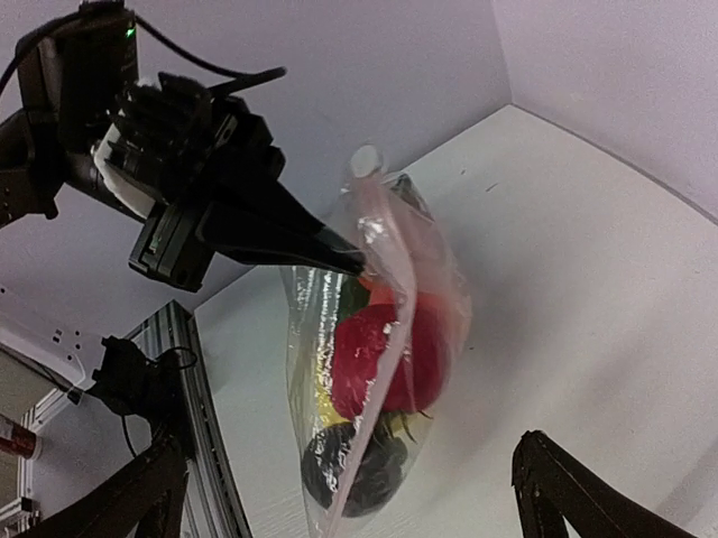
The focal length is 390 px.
How far must the arm move sideways so the gripper is aligned with the bag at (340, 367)?
Answer:
Something like 4 mm left.
what sideways move puts the gripper in line with the red toy fruit?
Answer:
8 mm right, roughly.
What forward distance along the gripper's pointing direction separates the fingertips from the red toy fruit?
Answer:
Approx. 106 mm.
How far forward of the tool tip is the bag, along the tool axis?
Answer:
101 mm forward.
